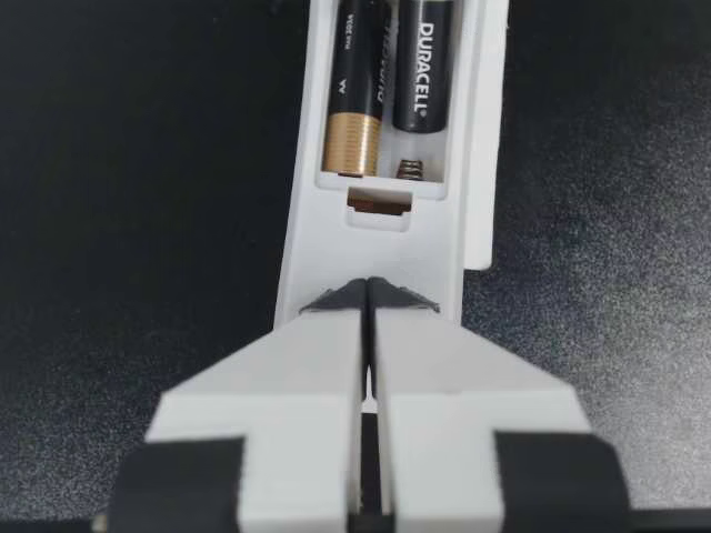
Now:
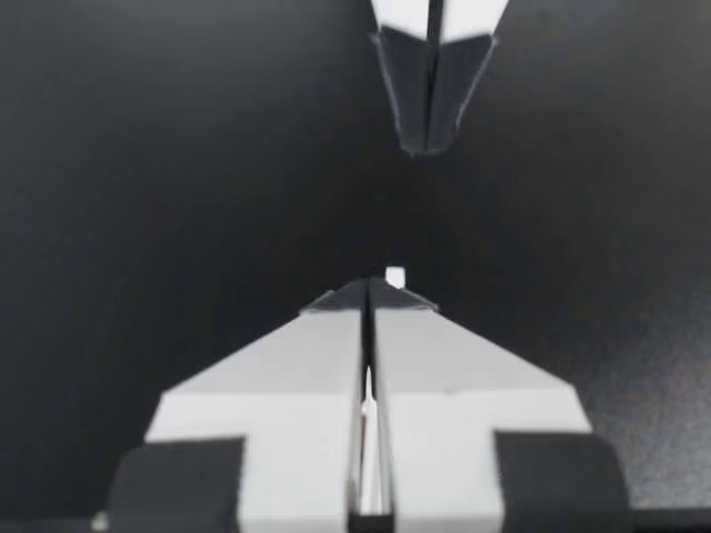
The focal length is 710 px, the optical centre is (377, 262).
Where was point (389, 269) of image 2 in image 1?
out of view
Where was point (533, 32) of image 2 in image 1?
out of view
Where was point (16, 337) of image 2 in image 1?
out of view
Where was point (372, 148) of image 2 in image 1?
out of view
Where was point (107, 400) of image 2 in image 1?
out of view
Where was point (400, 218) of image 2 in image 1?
out of view
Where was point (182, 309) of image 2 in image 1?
out of view
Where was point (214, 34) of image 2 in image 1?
out of view
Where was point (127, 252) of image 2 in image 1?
out of view
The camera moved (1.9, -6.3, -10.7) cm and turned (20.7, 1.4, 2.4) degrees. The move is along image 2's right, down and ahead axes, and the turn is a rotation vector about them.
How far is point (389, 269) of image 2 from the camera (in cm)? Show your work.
In image 1: out of view, so can't triangulate
Depth by eye ≈ 34.6 cm
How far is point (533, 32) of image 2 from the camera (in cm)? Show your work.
In image 1: out of view, so can't triangulate
Depth by eye ≈ 41.4 cm
